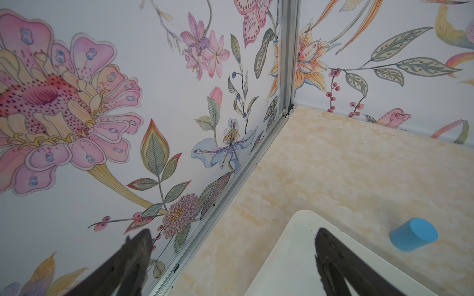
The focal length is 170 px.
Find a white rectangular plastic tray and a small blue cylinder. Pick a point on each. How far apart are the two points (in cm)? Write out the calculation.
White rectangular plastic tray: pixel (288, 275), depth ~ 26.5 cm
Small blue cylinder: pixel (417, 233), depth ~ 22.8 cm
Offset across the image ~ 18.4 cm
Depth offset = 26.5 - 22.8 = 3.7 cm
Straight-line distance = sqrt(offset across the image**2 + depth offset**2) = sqrt(18.4**2 + 3.7**2) = 18.8 cm
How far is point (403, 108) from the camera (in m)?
0.40
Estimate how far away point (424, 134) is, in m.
0.40
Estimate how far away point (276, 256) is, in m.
0.28
